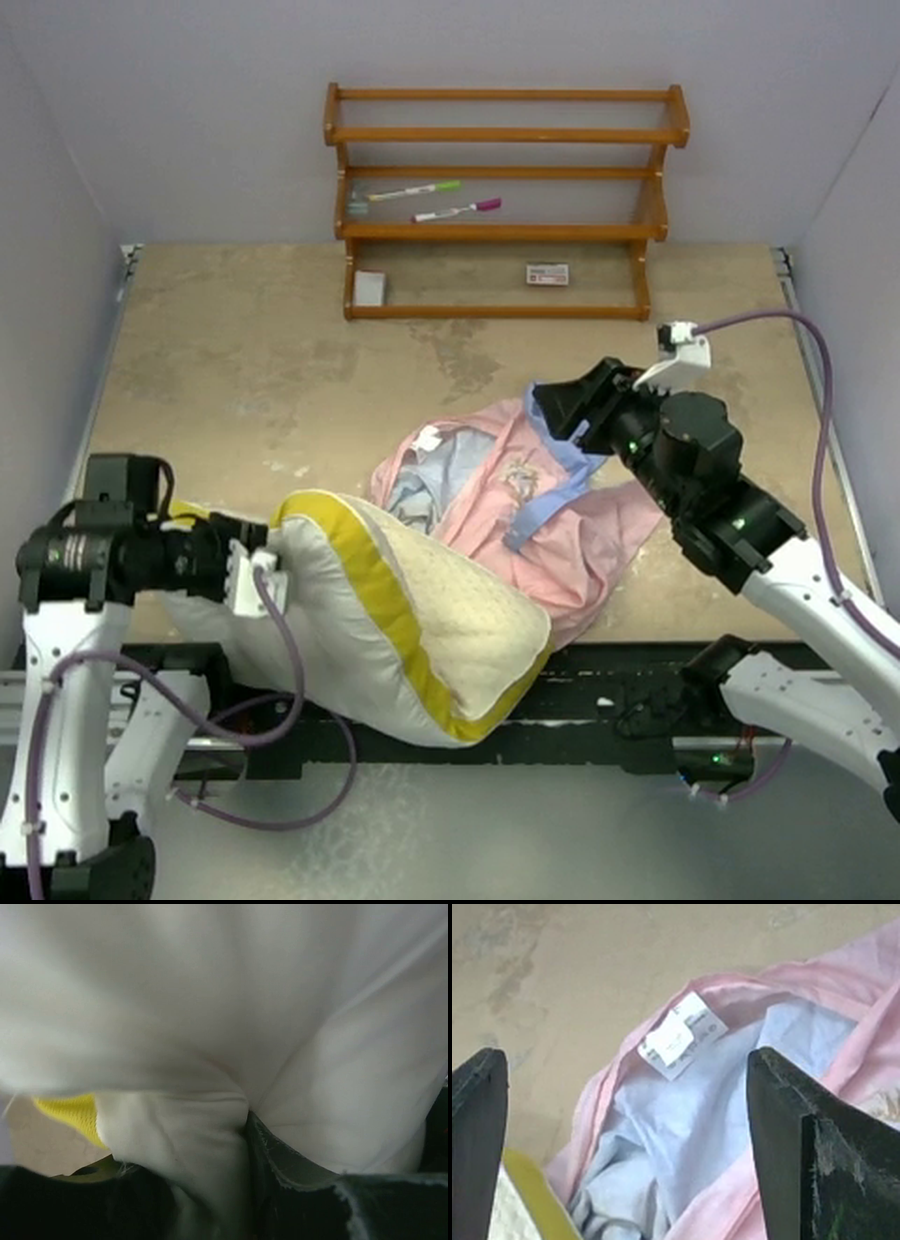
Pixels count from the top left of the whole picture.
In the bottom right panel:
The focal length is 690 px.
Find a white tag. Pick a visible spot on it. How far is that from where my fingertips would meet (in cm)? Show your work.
Where the fingertips would meet: at (626, 1061), depth ~ 15.0 cm
White tag: at (676, 1034), depth ~ 41.8 cm
Ahead = object depth - fingertip depth = 41.8 - 15.0 = 26.8 cm
Right of the fingertips ~ 2.9 cm
Down from the fingertips ~ 1.2 cm
Straight-line distance = sqrt(ahead**2 + right**2 + down**2) = sqrt(26.8**2 + 2.9**2 + 1.2**2) = 27.0 cm
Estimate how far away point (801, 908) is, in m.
0.46
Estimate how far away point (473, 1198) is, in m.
0.12
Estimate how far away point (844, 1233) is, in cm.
8.1
